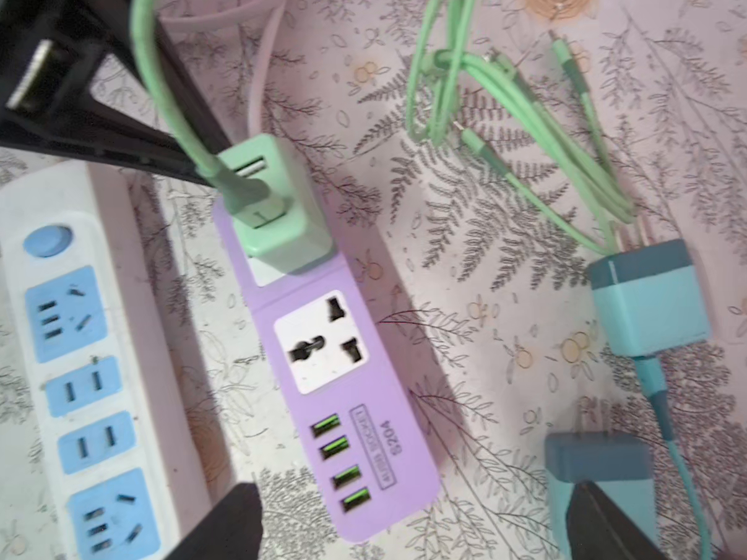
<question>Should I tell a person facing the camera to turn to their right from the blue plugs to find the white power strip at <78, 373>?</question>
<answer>Yes</answer>
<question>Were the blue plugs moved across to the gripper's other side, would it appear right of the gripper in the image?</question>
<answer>No</answer>
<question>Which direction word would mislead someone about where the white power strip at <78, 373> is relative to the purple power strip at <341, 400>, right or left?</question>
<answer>Right</answer>
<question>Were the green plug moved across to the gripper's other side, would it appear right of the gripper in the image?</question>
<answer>Yes</answer>
